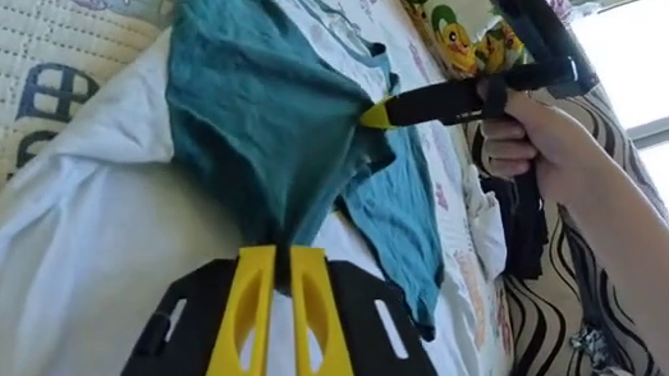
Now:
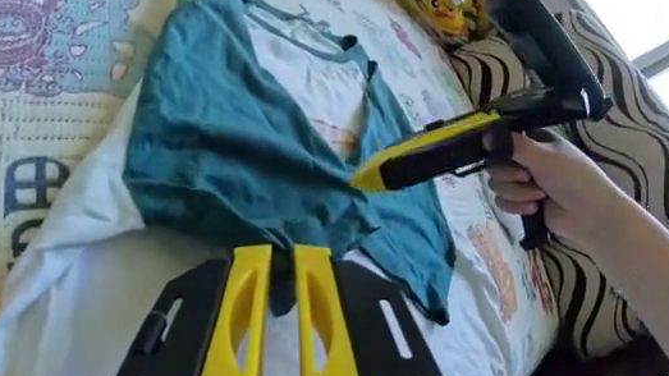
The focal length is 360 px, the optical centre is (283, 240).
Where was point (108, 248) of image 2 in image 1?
[132, 176]
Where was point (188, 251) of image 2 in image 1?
[208, 211]
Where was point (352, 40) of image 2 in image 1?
[380, 48]
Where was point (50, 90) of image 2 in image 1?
[94, 3]
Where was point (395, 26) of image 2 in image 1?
[413, 49]
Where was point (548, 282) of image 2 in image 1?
[509, 323]
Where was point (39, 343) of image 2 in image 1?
[29, 274]
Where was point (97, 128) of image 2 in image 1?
[134, 54]
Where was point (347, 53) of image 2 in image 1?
[374, 59]
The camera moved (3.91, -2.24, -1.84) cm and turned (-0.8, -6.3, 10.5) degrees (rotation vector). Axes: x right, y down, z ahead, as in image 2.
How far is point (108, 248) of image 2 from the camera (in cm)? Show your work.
Match in image 1: (132, 176)
Lens distortion: too large to triangulate
Depth by eye: about 19.3 cm
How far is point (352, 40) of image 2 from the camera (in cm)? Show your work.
Match in image 1: (380, 48)
Lens distortion: too large to triangulate
Depth by eye: about 49.0 cm
